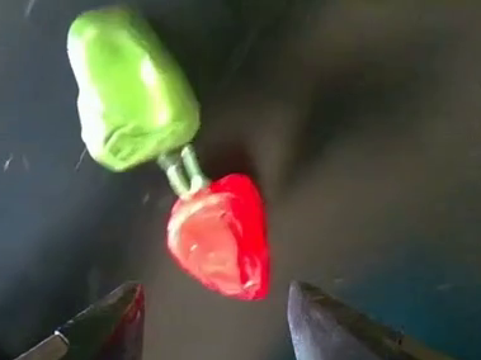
I want to know the distance between the gripper fingertips and the red pepper. Answer: Around 2.1 cm, I'd say.
